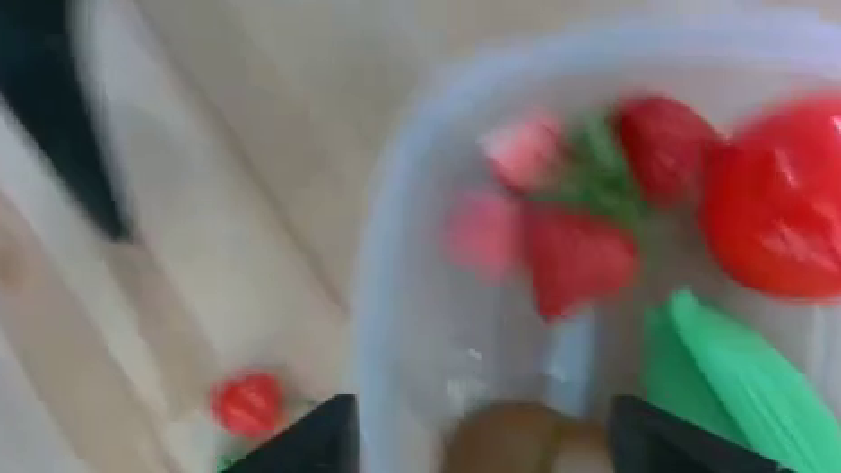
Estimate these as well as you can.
distance gripper fingertips→the red tomato located at (823,185) in cm? Round it. Leave out the unit.
Answer:
9
What advance is still needed to bring the fingertips level with the small strawberry located at (524,144) in cm? Round it. Leave out the unit.
Answer:
8
In the gripper's own coordinates, how far up or down is the small strawberry located at (524,144) from its approach axis in cm? Round it.
Answer:
up: 5
